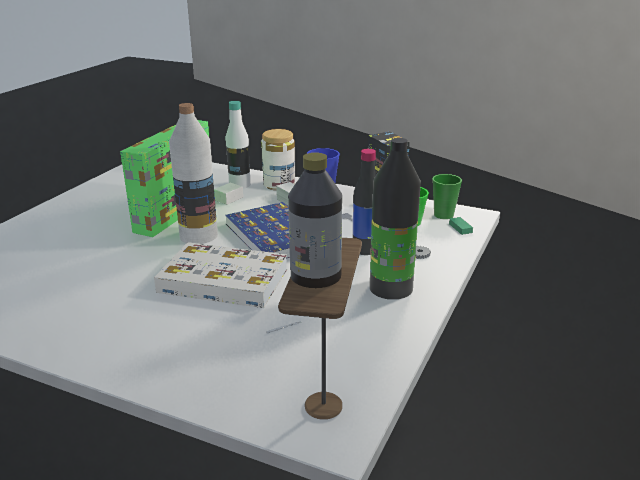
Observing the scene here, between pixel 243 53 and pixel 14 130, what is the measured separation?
1936mm

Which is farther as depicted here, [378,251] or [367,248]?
[367,248]

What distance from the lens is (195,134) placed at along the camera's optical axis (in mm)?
1399

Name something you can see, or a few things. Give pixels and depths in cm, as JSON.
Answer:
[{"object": "bottle", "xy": [315, 226], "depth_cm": 82.1}]

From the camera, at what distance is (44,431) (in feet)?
6.936

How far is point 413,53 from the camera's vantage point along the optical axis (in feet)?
14.005

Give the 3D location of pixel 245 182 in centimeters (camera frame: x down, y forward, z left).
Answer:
(-15.6, 178.6, 20.2)

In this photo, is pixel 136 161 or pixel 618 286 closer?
pixel 136 161

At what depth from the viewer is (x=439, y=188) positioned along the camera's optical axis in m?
1.574

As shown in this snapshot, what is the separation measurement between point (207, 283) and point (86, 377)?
29.3cm

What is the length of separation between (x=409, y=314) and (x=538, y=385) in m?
1.275

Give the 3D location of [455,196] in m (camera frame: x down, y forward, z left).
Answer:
(-0.105, 1.584, -0.326)

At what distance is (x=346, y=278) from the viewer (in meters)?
0.884

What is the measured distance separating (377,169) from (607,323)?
1.508 meters

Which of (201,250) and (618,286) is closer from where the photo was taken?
(201,250)

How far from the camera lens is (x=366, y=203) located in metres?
1.394

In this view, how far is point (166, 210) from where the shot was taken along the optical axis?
156.0 cm

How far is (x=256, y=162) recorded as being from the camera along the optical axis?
4.287 metres
